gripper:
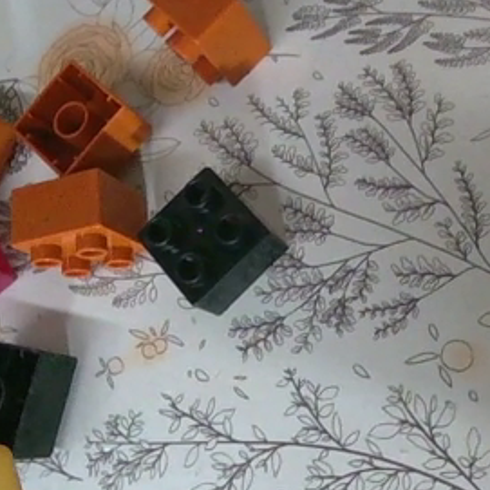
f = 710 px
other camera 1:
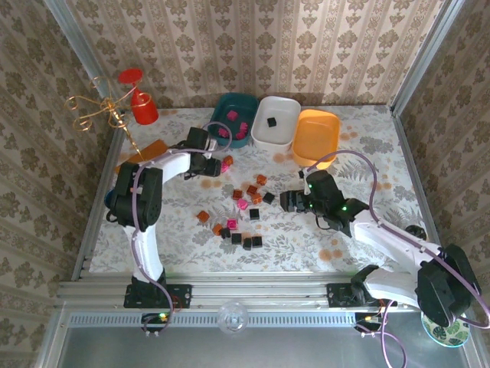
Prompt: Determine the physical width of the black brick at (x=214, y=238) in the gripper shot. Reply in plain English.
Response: Maybe 35 millimeters.

